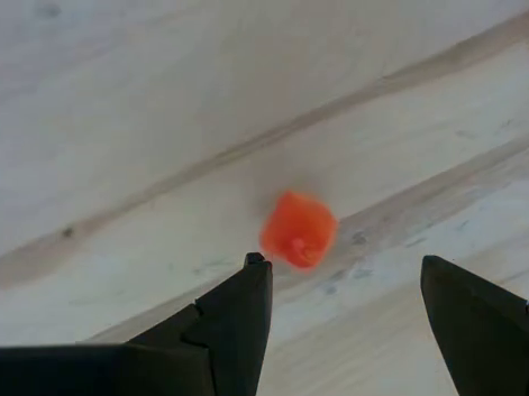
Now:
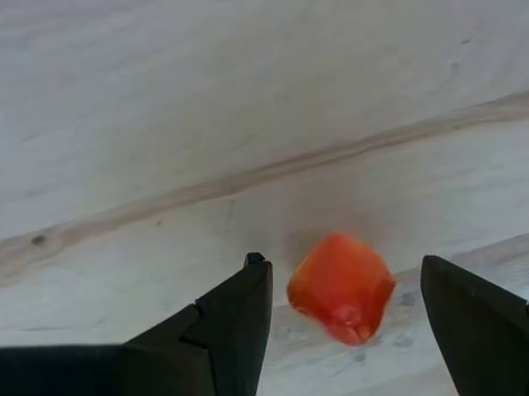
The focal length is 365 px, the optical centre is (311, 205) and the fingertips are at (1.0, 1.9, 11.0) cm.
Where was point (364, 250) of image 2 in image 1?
[314, 201]
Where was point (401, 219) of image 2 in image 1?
[342, 174]
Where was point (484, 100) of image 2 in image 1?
[385, 74]
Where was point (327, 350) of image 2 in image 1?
[304, 288]
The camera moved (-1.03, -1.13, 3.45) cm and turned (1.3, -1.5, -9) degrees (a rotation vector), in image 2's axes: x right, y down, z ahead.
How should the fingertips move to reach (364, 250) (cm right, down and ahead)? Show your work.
Same point in image 1: (314, 201)
Lens distortion: small
Without the rotation = (314, 201) rotated by (-1.3, 1.5, 9) degrees = (323, 211)
Parallax in x = 323 - 364 = -41 px
Pixels from centre = 323 - 311 = 12 px
Depth = (focal length · move right - pixels from centre · move ahead) / parallax = (365 · (-1.03) - 12 · 3.45) / (-41) = (-375.95 - 41.4) / (-41) = -417.35 / (-41) = 10.2 cm
Right of the camera = (x - centre x) · depth / focal length = (364 - 311) · 10.2 / 365 = 1.5 cm
Down from the camera = (y - centre y) · depth / focal length = (250 - 205) · 10.2 / 365 = 1.3 cm
From the fingertips = (right, down, depth) - fingertips = (1.5, 1.3, 10.2) - (1.0, 1.9, 11.0) = (0.5, -0.6, -0.8) cm
Would closing now pinch that exact spot? yes
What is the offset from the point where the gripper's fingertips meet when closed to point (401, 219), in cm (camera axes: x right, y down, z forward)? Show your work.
Same point in image 1: (342, 174)
Lens distortion: small
Without the rotation = (342, 174) rotated by (-1.3, 1.5, 9) degrees = (355, 188)
Parallax in x = 355 - 401 = -46 px
Pixels from centre = 355 - 311 = 44 px
Depth = (focal length · move right - pixels from centre · move ahead) / parallax = (365 · (-1.03) - 44 · 3.45) / (-46) = (-375.95 - 151.8) / (-46) = -527.75 / (-46) = 11.5 cm
Right of the camera = (x - centre x) · depth / focal length = (401 - 311) · 11.5 / 365 = 2.8 cm
Down from the camera = (y - centre y) · depth / focal length = (219 - 205) · 11.5 / 365 = 0.4 cm
From the fingertips = (right, down, depth) - fingertips = (2.8, 0.4, 11.5) - (1.0, 1.9, 11.0) = (1.8, -1.5, 0.5) cm
Would closing now pinch that exact spot? maybe
